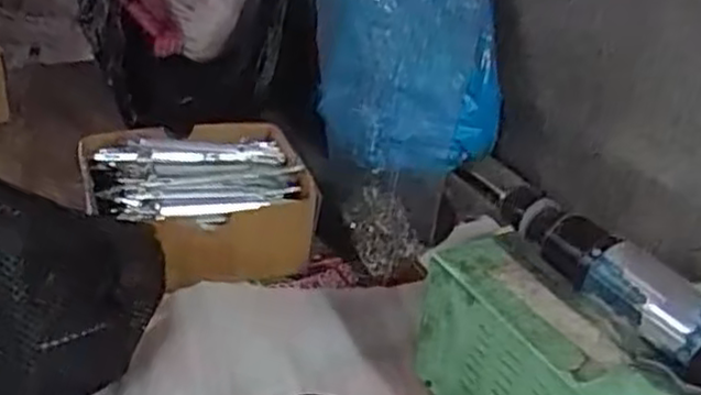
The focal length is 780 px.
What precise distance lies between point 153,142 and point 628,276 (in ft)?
1.154

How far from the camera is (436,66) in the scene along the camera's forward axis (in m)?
0.579

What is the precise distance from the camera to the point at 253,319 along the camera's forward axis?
52.9cm

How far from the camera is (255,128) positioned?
0.630m

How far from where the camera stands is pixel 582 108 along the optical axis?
719 millimetres

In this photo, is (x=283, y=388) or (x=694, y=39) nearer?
(x=283, y=388)

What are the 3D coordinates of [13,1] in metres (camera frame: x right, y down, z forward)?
(-0.465, -0.270, 1.058)

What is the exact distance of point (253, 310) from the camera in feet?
1.754

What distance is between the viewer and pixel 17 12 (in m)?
1.058

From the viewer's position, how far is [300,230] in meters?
0.575

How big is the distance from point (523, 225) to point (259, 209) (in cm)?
18.1

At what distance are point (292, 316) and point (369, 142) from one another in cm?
20.1

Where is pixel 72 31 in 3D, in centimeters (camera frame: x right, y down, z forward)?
(-39.1, -23.2, 107.9)

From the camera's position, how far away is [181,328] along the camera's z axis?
505mm

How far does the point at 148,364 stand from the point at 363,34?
283 millimetres

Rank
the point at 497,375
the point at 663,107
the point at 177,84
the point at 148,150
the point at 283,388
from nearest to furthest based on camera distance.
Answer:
the point at 497,375 < the point at 283,388 < the point at 148,150 < the point at 663,107 < the point at 177,84

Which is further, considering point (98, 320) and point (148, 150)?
point (148, 150)

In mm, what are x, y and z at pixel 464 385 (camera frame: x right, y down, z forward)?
(68, 113, 467)

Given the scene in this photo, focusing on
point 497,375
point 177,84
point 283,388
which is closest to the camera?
point 497,375

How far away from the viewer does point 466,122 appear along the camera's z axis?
666 mm

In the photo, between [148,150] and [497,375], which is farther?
[148,150]

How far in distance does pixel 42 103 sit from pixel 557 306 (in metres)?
0.529

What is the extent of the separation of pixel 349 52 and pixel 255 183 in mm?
128
